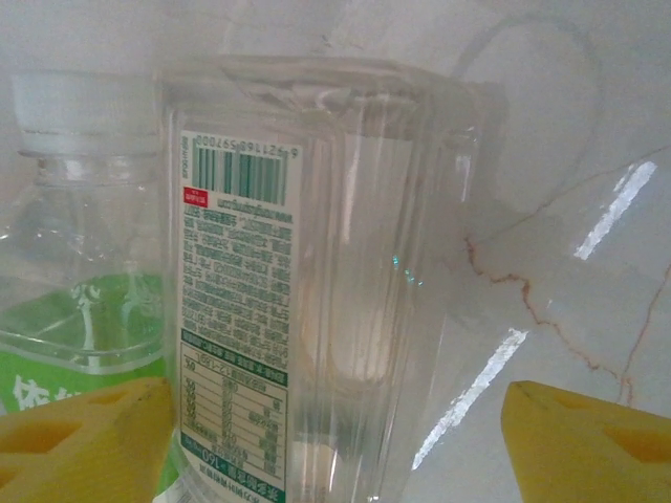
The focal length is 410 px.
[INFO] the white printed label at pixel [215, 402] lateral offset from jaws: Left: 2.7 cm.
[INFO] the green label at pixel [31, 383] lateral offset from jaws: Left: 7.4 cm.
